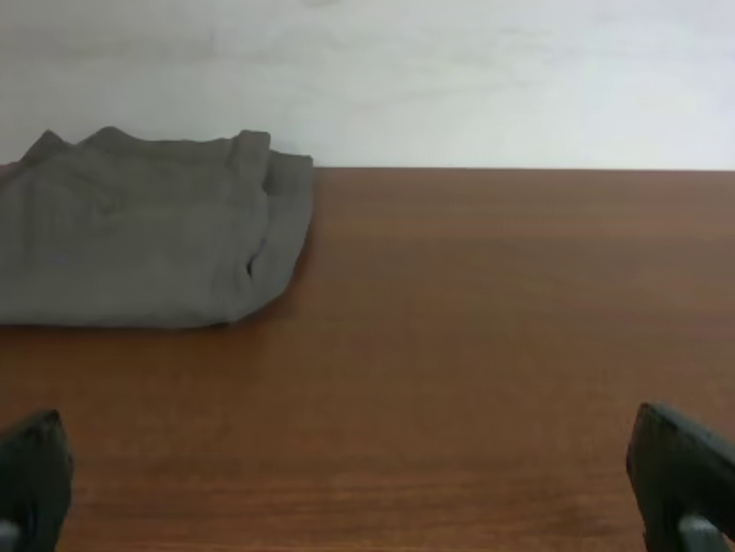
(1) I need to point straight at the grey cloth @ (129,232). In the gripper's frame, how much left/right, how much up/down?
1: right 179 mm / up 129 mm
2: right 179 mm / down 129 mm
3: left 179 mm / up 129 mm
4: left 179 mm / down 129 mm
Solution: 4
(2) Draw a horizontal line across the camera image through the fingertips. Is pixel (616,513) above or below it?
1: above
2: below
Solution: 2
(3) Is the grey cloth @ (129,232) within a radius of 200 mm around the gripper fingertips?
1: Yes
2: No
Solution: 2
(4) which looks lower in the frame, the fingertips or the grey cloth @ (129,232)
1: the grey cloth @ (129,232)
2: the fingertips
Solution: 2
